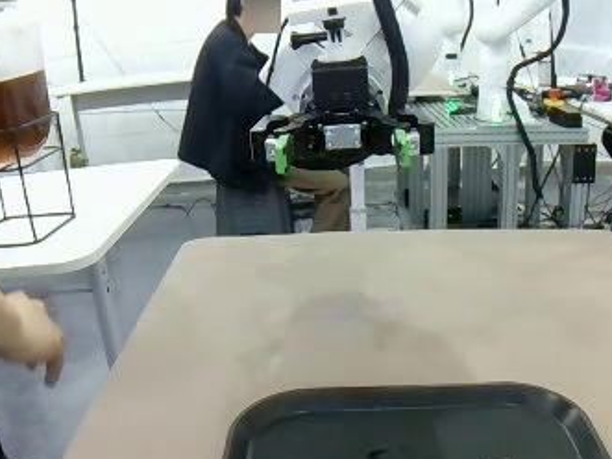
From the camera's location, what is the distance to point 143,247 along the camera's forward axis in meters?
3.387

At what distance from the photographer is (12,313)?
485 millimetres

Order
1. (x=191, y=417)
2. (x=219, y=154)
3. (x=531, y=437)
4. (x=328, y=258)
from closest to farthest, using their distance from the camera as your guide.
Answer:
(x=531, y=437), (x=191, y=417), (x=328, y=258), (x=219, y=154)

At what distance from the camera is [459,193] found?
279.6cm

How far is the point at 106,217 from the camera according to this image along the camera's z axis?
3.236ft

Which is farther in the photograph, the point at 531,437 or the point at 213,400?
the point at 213,400

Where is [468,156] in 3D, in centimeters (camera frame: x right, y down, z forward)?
(67.5, -31.5, 272.1)

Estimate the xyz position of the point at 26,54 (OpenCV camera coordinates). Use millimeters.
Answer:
(-391, -258, 873)

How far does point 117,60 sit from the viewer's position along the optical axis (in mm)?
3946

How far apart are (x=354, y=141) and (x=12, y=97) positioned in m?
0.551

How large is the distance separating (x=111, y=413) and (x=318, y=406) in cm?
16.9

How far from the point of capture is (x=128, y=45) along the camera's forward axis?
12.827 feet

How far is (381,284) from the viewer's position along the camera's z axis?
73.0cm

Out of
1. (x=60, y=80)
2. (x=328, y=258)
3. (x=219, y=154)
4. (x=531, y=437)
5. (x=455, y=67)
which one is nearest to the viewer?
(x=531, y=437)

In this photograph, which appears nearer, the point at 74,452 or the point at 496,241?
the point at 74,452

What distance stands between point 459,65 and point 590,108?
798mm

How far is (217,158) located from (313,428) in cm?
177.9

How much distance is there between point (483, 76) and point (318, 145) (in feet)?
6.927

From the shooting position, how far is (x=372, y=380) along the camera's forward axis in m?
0.544

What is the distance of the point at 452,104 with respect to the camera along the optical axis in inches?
109.88

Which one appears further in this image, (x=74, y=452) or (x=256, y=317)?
(x=256, y=317)

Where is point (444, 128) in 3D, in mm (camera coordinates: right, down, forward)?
(508, -380, 2416)

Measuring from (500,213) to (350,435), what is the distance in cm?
229.5
